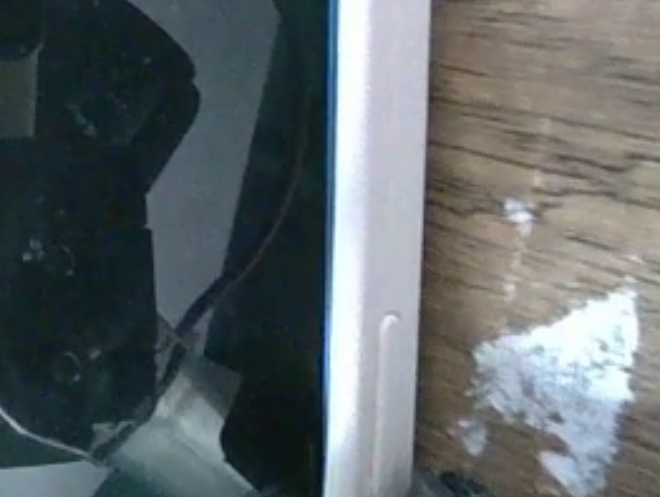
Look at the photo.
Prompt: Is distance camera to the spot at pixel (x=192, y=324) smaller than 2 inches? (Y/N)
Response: N

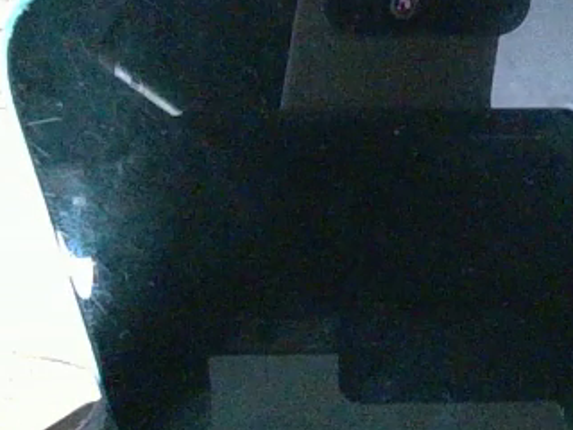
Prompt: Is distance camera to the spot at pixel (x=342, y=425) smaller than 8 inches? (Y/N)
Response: Y

